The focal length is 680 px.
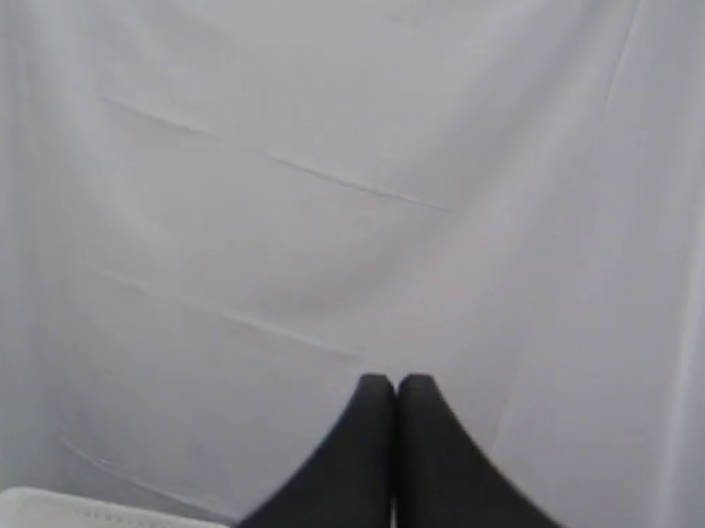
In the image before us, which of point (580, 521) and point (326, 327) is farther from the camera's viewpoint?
point (326, 327)

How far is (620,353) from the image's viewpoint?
85.7cm

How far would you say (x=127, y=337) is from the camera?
104.5 cm

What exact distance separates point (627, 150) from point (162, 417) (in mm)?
764

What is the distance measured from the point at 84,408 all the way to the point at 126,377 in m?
0.081

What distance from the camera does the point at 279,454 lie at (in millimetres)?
1045

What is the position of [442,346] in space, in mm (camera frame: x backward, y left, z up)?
(-974, -129, -119)

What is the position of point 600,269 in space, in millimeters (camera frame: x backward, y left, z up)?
(-855, -315, -7)

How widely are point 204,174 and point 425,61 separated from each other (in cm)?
35.8

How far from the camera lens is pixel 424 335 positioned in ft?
3.233

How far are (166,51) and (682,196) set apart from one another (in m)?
0.726

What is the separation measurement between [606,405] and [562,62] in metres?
0.444

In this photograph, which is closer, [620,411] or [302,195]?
[620,411]

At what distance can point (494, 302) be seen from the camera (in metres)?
0.932

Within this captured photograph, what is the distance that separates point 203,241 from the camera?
3.349 ft

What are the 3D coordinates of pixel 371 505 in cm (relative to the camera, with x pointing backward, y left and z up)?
(-7.5, -0.2, -2.6)

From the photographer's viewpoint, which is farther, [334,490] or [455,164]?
[455,164]

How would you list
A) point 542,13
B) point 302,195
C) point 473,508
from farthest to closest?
1. point 302,195
2. point 542,13
3. point 473,508

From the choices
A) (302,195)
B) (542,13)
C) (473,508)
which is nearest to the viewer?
(473,508)

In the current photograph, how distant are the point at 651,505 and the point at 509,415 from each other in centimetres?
20.5

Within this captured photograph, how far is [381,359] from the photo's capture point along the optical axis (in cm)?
101.2

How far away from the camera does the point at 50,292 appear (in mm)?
1052

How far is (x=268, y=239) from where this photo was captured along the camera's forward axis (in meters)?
1.012
